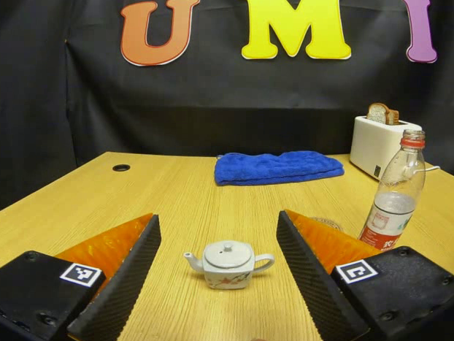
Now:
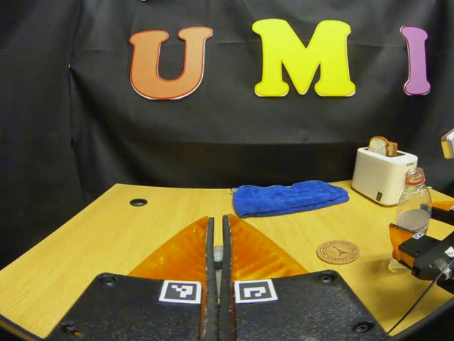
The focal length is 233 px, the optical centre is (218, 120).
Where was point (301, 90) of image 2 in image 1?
[291, 52]
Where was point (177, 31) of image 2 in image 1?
[165, 1]
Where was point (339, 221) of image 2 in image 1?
[327, 196]
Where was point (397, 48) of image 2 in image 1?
[396, 12]
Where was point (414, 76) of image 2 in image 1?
[417, 42]
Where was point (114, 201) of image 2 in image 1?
[98, 167]
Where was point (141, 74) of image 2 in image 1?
[130, 43]
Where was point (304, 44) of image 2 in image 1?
[293, 6]
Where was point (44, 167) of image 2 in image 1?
[39, 138]
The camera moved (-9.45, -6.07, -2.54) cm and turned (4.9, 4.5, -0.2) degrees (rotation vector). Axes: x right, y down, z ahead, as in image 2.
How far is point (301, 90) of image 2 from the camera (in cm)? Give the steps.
Match in image 1: (291, 52)
Lens distortion: too large to triangulate
Depth ≈ 67.9 cm
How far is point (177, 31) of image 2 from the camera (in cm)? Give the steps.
Match in image 1: (165, 1)
Lens distortion: too large to triangulate
Depth ≈ 76.0 cm
